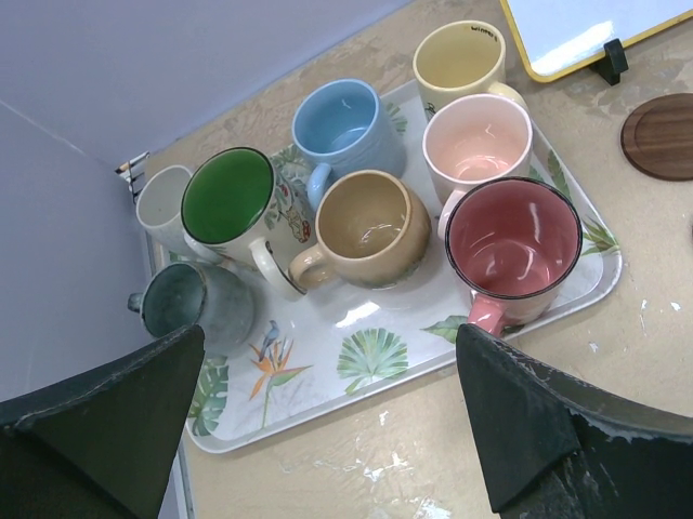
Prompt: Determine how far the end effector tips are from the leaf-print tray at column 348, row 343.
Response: 0.275m

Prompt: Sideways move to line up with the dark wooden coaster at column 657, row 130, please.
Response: right: 0.292m

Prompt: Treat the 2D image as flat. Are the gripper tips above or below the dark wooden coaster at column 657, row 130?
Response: below

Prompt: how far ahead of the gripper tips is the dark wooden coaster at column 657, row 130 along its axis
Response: 0.266m

